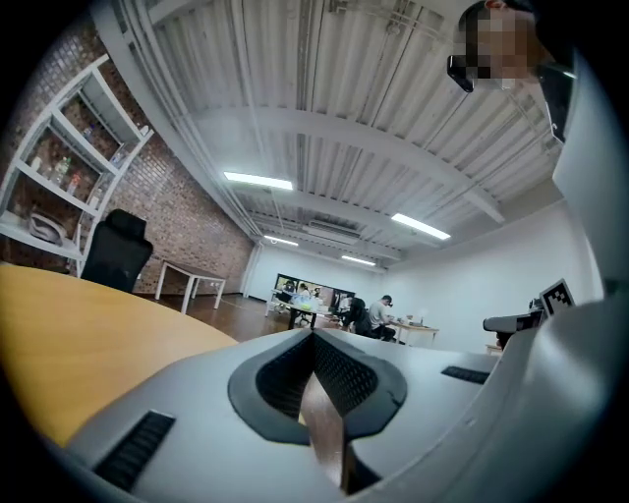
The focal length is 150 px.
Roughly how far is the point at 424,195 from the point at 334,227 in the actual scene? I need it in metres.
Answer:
2.10
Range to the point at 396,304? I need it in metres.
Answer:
4.12
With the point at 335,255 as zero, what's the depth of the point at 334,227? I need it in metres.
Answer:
-1.65
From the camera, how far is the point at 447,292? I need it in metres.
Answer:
2.47
